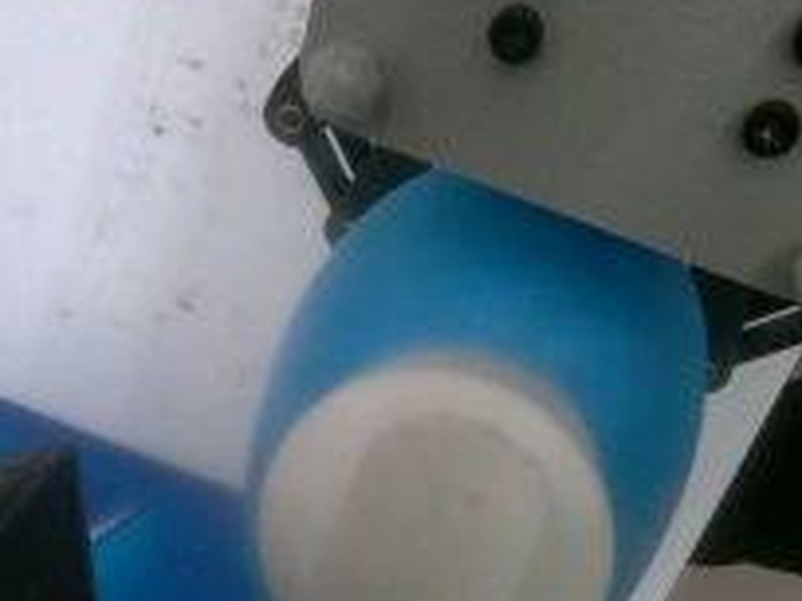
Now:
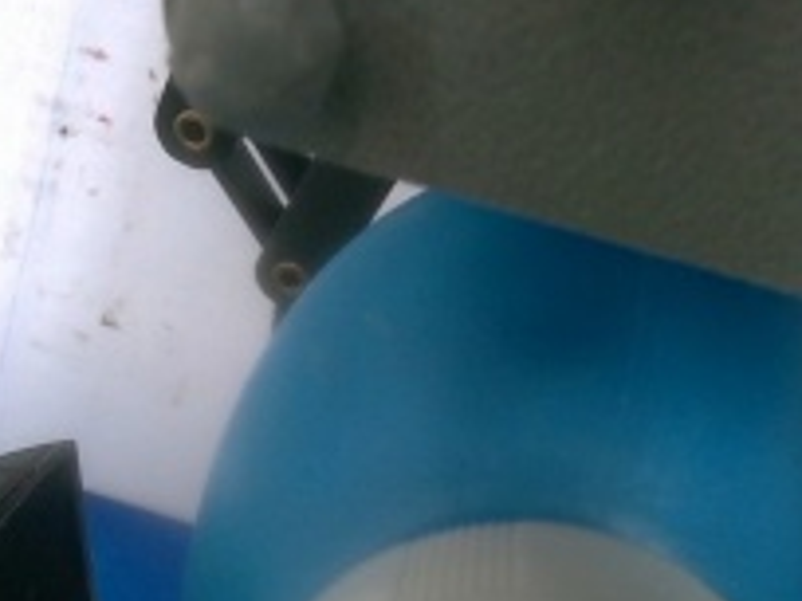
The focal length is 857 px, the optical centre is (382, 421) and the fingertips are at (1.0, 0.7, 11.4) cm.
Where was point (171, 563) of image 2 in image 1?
[229, 531]
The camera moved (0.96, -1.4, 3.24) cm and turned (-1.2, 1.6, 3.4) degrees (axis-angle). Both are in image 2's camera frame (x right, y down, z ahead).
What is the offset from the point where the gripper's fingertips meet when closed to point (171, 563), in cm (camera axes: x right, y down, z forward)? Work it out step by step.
In image 1: (229, 531)
Lens distortion: small
Without the rotation = (229, 531) rotated by (1.2, -1.6, -3.4) degrees = (211, 523)
Parallax in x = 211 - 171 = 40 px
Pixels from centre = 211 - 382 = -171 px
Depth = (focal length * move right - pixels from centre * move ahead) / parallax = (857 * 0.96 - (-171) * 3.24) / 40 = (822.72 - (-554.04)) / 40 = 1376.76 / 40 = 34.4 cm
Right of the camera = (x - centre x) * depth / focal length = (171 - 382) * 34.4 / 857 = -8.5 cm
Down from the camera = (y - centre y) * depth / focal length = (563 - 421) * 34.4 / 857 = 5.7 cm
From the fingertips = (right, down, depth) - fingertips = (-8.5, 5.7, 34.4) - (1.0, 0.7, 11.4) = (-9.5, 5.0, 23.0) cm
Between the fingers? no
